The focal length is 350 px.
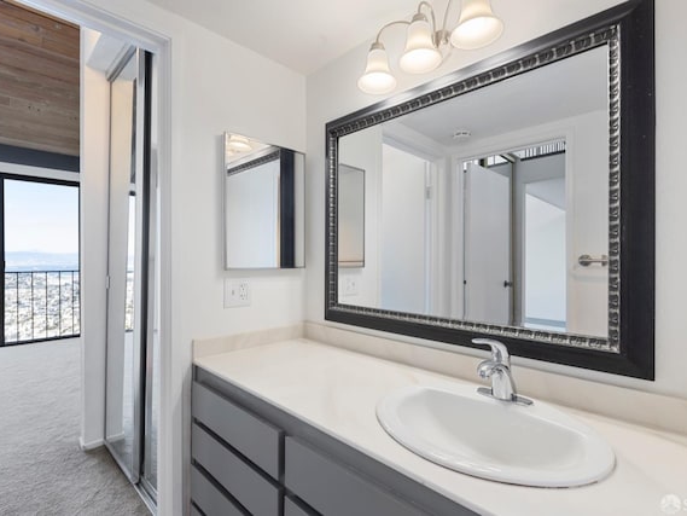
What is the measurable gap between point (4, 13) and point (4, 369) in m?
3.20

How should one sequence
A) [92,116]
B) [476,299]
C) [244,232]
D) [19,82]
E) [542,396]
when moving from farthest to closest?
[19,82], [92,116], [244,232], [476,299], [542,396]

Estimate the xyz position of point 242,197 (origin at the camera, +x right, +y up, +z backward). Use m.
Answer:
(-0.46, 0.27, -1.62)

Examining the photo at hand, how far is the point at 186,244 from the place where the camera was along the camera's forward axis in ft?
4.82

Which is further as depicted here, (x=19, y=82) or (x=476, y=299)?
(x=19, y=82)

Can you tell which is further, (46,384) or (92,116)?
(46,384)

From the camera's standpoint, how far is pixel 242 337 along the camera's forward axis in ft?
5.29

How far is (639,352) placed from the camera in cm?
86

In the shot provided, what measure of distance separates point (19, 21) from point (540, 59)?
2974 mm

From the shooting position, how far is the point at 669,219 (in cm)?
83

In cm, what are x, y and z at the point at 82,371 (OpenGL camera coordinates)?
(-157, -69, -220)

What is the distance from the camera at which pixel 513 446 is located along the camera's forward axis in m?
0.92

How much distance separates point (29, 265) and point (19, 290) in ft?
1.08

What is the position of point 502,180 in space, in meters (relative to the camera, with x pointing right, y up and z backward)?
(0.55, 0.27, -1.20)

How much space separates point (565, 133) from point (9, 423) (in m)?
3.64

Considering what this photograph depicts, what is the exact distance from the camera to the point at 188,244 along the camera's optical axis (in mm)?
1477

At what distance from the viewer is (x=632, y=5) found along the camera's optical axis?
2.85 ft

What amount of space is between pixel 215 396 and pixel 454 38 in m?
1.42

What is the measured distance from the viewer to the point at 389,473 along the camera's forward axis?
748mm

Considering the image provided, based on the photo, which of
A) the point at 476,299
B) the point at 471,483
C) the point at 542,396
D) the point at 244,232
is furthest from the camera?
the point at 244,232

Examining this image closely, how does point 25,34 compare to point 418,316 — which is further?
point 25,34

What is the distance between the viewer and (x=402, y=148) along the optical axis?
1.45 meters

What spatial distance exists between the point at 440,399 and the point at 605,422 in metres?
0.42
